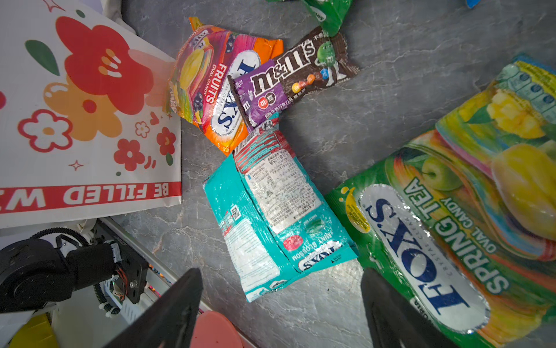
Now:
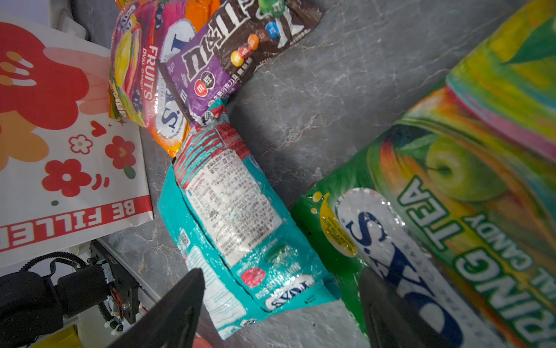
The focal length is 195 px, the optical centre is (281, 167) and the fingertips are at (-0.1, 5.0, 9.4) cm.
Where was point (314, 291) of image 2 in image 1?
[340, 252]
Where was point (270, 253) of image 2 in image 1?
[309, 225]
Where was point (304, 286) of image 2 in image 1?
[332, 250]
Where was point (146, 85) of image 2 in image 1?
[210, 92]
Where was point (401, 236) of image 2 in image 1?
[404, 213]
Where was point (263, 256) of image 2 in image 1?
[304, 227]
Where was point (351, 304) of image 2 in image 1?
[365, 264]
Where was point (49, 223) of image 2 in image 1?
[111, 190]
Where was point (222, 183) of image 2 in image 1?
[278, 172]
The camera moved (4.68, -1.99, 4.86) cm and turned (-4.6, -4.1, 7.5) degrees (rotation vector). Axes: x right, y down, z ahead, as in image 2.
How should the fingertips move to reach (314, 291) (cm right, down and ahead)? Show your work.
Match in image 1: (340, 252)
Lens distortion: small
Corrected for the turn = (340, 252) rotated by (4.6, 4.1, -7.5) degrees = (363, 227)
Shift in y = 227 - 291 = -64 px
Pixels from centre = 227 - 167 = 60 px
Depth = (focal length * move down - pixels from centre * move ahead) / shift = (195 * (-1.99) - 60 * 4.86) / (-64) = (-388.05 - 291.6) / (-64) = -679.65 / (-64) = 10.6 cm
Right of the camera ≈ 1.8 cm
Down from the camera ≈ 6.3 cm
From the fingertips = (right, down, depth) - fingertips = (1.8, 6.3, 10.6) - (-0.1, 5.0, 9.4) = (1.9, 1.3, 1.2) cm
Between the fingers? maybe
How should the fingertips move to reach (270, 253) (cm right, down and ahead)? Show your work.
Match in image 1: (309, 225)
Lens distortion: small
Corrected for the turn = (309, 225) rotated by (4.6, 4.1, -7.5) degrees = (329, 204)
Shift in x = 329 - 270 = 59 px
Pixels from centre = 329 - 281 = 48 px
Depth = (focal length * move right - pixels from centre * move ahead) / shift = (195 * 4.68 - 48 * 4.86) / 59 = (912.6 - 233.28) / 59 = 679.32 / 59 = 11.5 cm
Right of the camera ≈ -0.6 cm
Down from the camera ≈ 4.7 cm
From the fingertips = (right, down, depth) - fingertips = (-0.6, 4.7, 11.5) - (-0.1, 5.0, 9.4) = (-0.5, -0.3, 2.1) cm
Between the fingers? no
